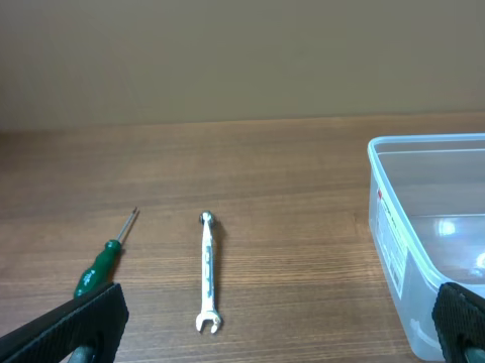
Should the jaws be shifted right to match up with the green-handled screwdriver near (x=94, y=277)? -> nope
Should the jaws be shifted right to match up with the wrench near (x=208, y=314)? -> nope
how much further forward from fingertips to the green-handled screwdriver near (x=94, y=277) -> Roughly 156 mm ahead of the tips.
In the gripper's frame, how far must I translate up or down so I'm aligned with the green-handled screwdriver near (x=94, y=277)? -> Move 136 mm down.
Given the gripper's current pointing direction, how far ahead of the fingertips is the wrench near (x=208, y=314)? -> Close to 124 mm.
